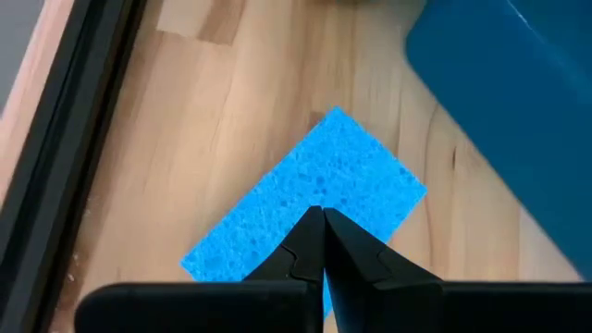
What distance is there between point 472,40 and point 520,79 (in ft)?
0.09

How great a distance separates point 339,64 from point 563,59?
0.306ft

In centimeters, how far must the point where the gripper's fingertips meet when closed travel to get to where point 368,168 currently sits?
4.1

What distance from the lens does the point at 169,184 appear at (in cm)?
13.6

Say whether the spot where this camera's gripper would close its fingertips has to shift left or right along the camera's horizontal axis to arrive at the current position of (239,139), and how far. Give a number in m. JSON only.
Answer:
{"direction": "left", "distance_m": 0.038}

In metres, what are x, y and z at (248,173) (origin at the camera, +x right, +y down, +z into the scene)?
(-0.024, 0.002, 0.143)

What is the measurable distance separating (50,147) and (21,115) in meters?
0.02

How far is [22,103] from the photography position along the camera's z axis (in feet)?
0.39

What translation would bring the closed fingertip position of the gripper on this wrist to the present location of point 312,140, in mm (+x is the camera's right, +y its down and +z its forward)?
(-4, -32, 27)

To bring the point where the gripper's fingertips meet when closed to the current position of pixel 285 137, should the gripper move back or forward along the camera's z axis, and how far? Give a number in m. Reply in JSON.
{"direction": "forward", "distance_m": 0.039}

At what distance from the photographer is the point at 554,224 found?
0.16m

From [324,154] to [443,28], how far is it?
83mm

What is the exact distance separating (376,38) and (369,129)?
5.3 cm

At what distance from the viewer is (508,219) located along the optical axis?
0.539 feet

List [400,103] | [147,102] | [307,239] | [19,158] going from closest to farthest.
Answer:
[307,239] < [19,158] < [147,102] < [400,103]

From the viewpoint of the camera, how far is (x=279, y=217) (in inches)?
5.02

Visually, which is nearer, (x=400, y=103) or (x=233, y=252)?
(x=233, y=252)

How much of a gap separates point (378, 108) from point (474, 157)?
2.41 inches

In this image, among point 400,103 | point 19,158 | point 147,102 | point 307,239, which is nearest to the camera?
point 307,239

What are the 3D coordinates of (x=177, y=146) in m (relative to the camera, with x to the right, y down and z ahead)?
(-0.056, -0.011, 0.139)

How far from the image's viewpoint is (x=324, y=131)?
13.8 cm

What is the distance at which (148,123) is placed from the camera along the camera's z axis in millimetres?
138

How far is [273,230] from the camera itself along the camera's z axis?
4.97 inches

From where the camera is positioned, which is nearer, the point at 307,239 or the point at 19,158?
the point at 307,239

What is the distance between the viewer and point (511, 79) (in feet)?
0.43

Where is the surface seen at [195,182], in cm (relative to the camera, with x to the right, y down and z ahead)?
(-4.7, 0.6, 13.8)
